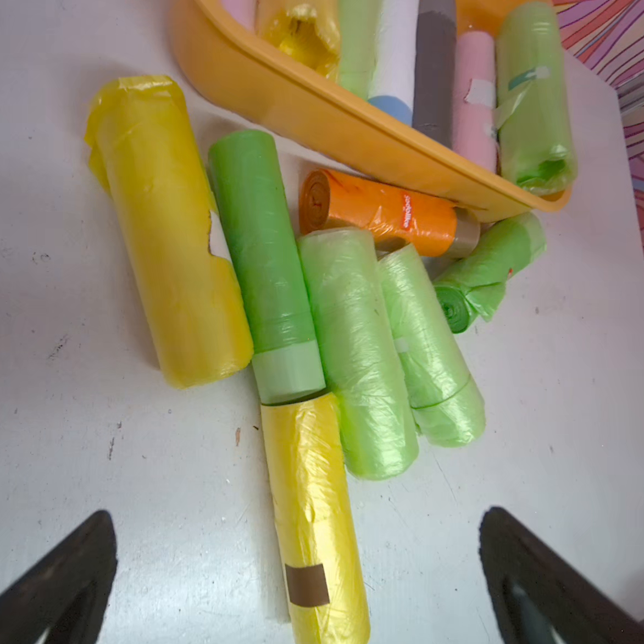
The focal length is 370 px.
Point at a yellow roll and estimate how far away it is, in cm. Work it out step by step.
Pixel: (312, 514)
Opposite edges: (277, 536), (353, 524)
Span in the image = √((353 − 277)² + (536 − 524)²) = 77 px
Real span ≈ 4.3 cm
Depth = focal length × real span ÷ span in the image = 370 × 4.3 ÷ 77 = 20.7 cm
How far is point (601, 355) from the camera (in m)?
0.454
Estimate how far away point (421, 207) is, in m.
0.268
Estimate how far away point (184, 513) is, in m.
0.201
